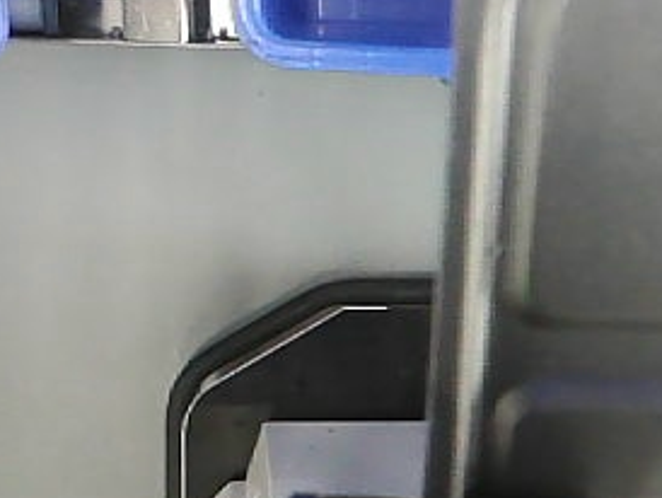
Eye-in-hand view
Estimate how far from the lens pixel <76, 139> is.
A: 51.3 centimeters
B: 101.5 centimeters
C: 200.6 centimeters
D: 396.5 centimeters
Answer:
B
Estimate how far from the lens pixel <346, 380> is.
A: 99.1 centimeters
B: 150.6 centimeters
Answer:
A
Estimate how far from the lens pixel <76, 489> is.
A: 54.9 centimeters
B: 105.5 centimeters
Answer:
B
